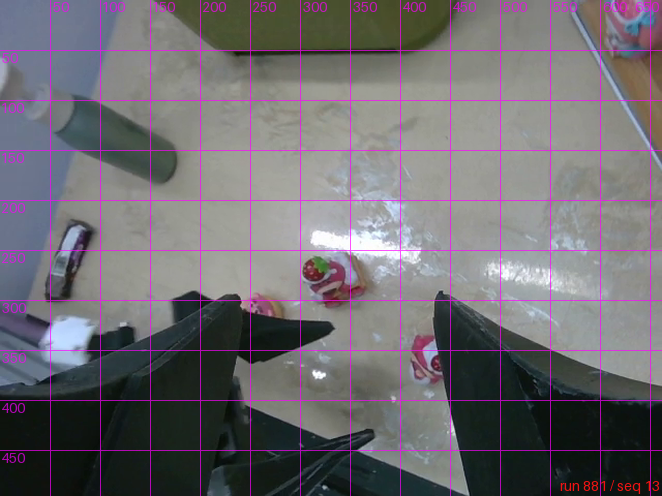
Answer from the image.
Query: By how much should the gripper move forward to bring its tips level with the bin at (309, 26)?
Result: 14.8 inches
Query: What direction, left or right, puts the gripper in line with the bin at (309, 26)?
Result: Left
